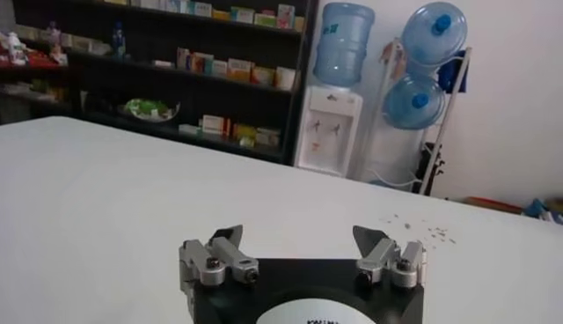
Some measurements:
Give me the range from the camera to the spot at 32,110. I need it in feet.
around 7.4 feet
Now determine: the spot at 464,221 or the spot at 243,32, which is farther from the camera?
the spot at 243,32
Not the pixel distance, the real one: how far is the spot at 32,110 from the spot at 450,150? I need it in feet.
around 10.2 feet
Need depth of the spot at 247,130 from the camera. I need it in feet.
around 6.3 feet
Going by depth from the camera, is the spot at 332,183 the nearer one relative to the spot at 450,150? Write 1 for yes and 0 for no.
1
